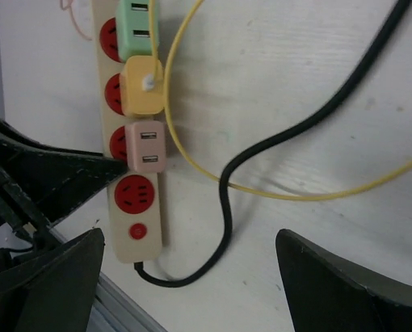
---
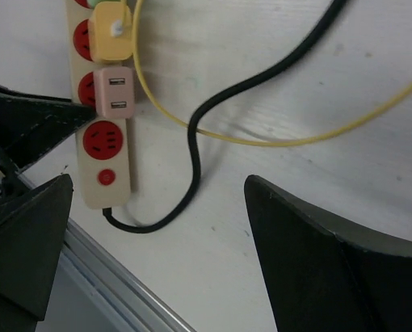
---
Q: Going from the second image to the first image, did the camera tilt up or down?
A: Up
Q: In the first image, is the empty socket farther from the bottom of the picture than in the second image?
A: No
